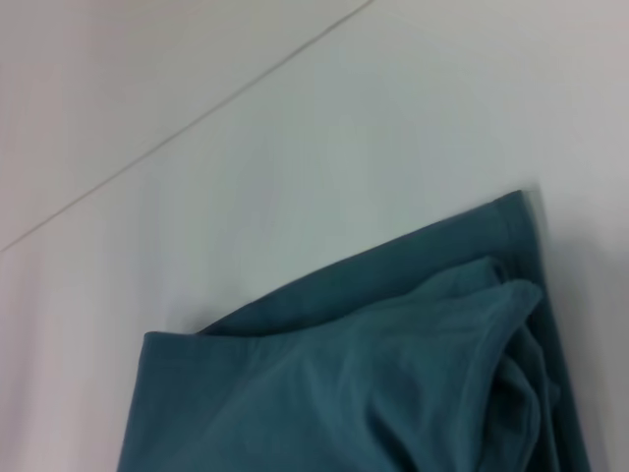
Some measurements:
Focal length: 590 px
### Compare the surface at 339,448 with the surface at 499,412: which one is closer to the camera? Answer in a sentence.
The nearer one is the surface at 499,412.

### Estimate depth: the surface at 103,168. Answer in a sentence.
I'd estimate 54.8 centimetres.

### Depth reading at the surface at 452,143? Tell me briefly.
Close to 29.1 centimetres.

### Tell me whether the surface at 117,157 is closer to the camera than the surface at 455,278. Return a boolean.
False

